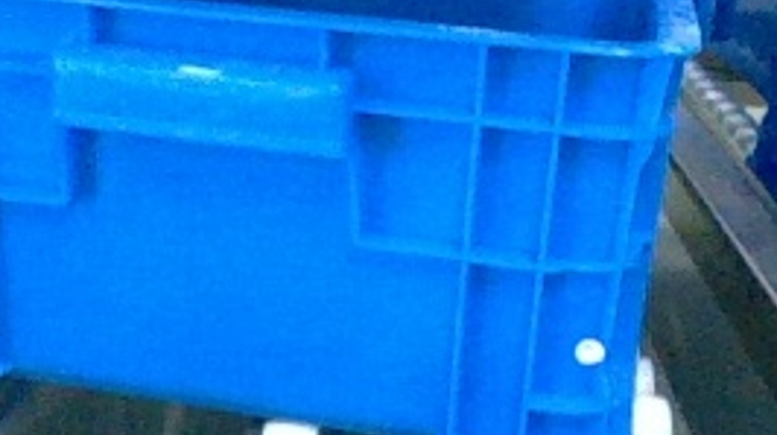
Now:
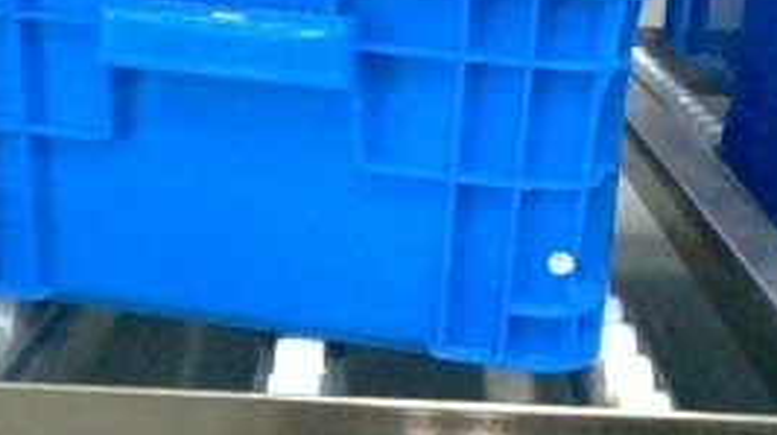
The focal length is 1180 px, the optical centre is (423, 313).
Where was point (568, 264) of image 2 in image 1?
[597, 352]
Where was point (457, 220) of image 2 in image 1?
[469, 304]
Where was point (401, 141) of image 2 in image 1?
[405, 213]
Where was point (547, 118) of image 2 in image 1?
[576, 191]
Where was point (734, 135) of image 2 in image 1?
[771, 147]
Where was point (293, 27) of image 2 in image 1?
[277, 85]
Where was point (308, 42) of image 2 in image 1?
[295, 102]
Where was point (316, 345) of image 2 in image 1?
[309, 433]
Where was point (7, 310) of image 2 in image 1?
out of view
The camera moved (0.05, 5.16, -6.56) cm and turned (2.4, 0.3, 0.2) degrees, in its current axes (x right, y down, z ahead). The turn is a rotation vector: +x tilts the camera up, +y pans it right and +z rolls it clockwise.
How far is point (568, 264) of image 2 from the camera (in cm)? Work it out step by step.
Match in image 1: (597, 352)
Lens distortion: small
Corrected for the turn = (597, 352) rotated by (-2.4, -0.3, -0.2) degrees = (591, 401)
Disparity in y = 401 - 264 = 137 px
Pixels from centre = 401 - 313 = 88 px
Depth = (focal length * move down - pixels from centre * move ahead) / disparity = (1180 * 5.16 - 88 * (-6.56)) / 137 = (6088.8 - (-577.28)) / 137 = 6666.08 / 137 = 48.7 cm
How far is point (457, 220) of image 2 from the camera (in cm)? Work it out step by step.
Match in image 1: (469, 304)
Lens distortion: small
Corrected for the turn = (469, 304) rotated by (-2.4, -0.3, -0.2) degrees = (463, 353)
Disparity in y = 353 - 220 = 133 px
Pixels from centre = 353 - 313 = 40 px
Depth = (focal length * move down - pixels from centre * move ahead) / disparity = (1180 * 5.16 - 40 * (-6.56)) / 133 = (6088.8 - (-262.4)) / 133 = 6351.2 / 133 = 47.8 cm
